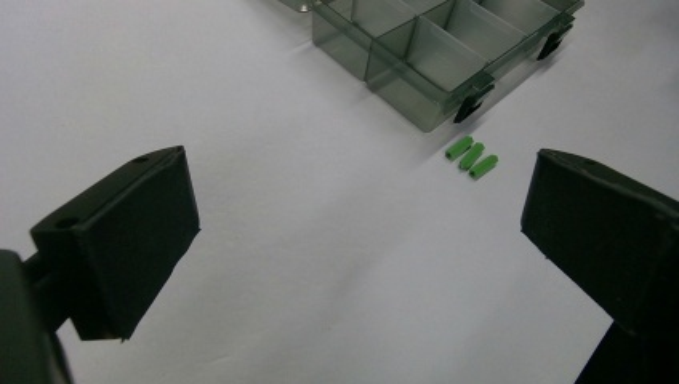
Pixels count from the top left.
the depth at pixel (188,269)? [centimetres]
18.1 centimetres.
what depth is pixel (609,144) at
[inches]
10.2 inches.
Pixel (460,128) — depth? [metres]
0.252 metres.
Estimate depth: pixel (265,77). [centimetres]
25.8 centimetres.
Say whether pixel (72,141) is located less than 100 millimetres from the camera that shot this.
No.
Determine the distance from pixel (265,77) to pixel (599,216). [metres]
0.235 metres.
